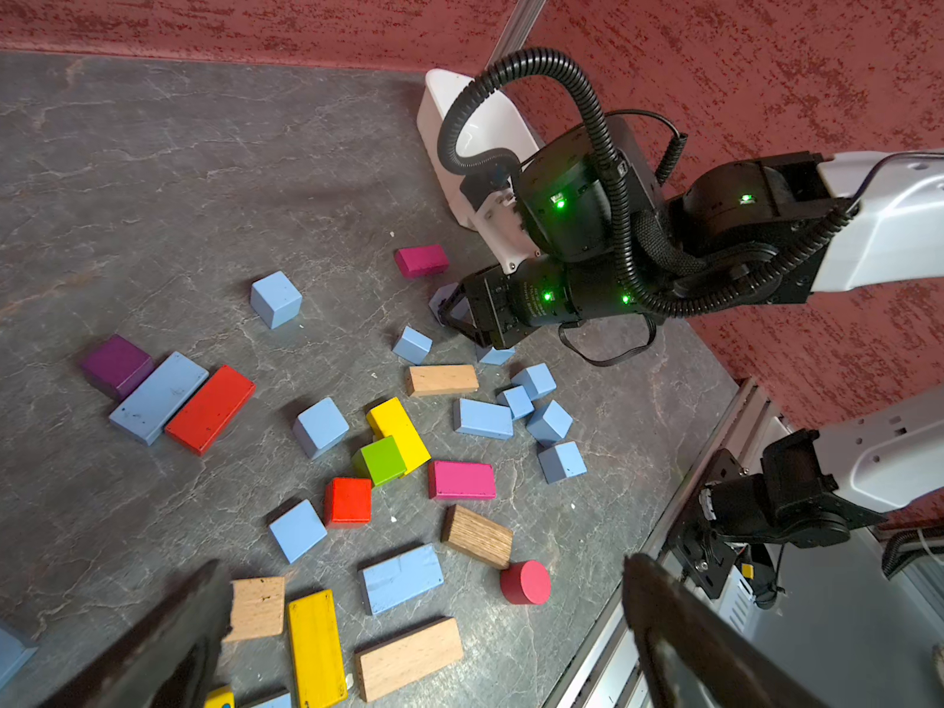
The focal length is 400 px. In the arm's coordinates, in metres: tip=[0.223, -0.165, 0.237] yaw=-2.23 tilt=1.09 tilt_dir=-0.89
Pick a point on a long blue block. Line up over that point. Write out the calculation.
Long blue block: pixel (410, 573)
Going straight down, the gripper lands at: (295, 608)
Error right in the image ≈ 0.080 m
Error up in the image ≈ 0.022 m
Image right, in the arm's axes = (cos(yaw), sin(yaw)) = (cos(-2.23), sin(-2.23)) = (-0.612, -0.790)
Image up, in the arm's axes = (-sin(yaw), cos(yaw)) = (0.790, -0.612)
Move = error right · image right + error up · image up = 0.080 · (-0.612, -0.790) + 0.022 · (0.790, -0.612) = (-0.032, -0.077) m
Goal = tip + move = (0.223, -0.165) + (-0.032, -0.077) = (0.191, -0.242) m
Length of the move = √((-0.032)² + (-0.077)²) = 0.083 m
Already lined up (within 0.02 m)? 0.083 ≥ 0.02, so no
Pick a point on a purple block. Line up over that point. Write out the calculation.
Purple block: pixel (119, 364)
Going straight down, the gripper lands at: (295, 608)
Error right in the image ≈ -0.140 m
Error up in the image ≈ 0.130 m
Image right, in the arm's axes = (cos(yaw), sin(yaw)) = (cos(-2.23), sin(-2.23)) = (-0.612, -0.790)
Image up, in the arm's axes = (-sin(yaw), cos(yaw)) = (0.790, -0.612)
Move = error right · image right + error up · image up = -0.140 · (-0.612, -0.790) + 0.130 · (0.790, -0.612) = (0.188, 0.031) m
Goal = tip + move = (0.223, -0.165) + (0.188, 0.031) = (0.411, -0.134) m
Length of the move = √(0.188² + 0.031²) = 0.191 m
Already lined up (within 0.02 m)? 0.191 ≥ 0.02, so no
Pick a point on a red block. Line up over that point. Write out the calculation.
Red block: pixel (217, 402)
Going straight down, the gripper lands at: (295, 608)
Error right in the image ≈ -0.078 m
Error up in the image ≈ 0.123 m
Image right, in the arm's axes = (cos(yaw), sin(yaw)) = (cos(-2.23), sin(-2.23)) = (-0.612, -0.790)
Image up, in the arm's axes = (-sin(yaw), cos(yaw)) = (0.790, -0.612)
Move = error right · image right + error up · image up = -0.078 · (-0.612, -0.790) + 0.123 · (0.790, -0.612) = (0.145, -0.014) m
Goal = tip + move = (0.223, -0.165) + (0.145, -0.014) = (0.368, -0.179) m
Length of the move = √(0.145² + (-0.014)²) = 0.146 m
Already lined up (within 0.02 m)? 0.146 ≥ 0.02, so no
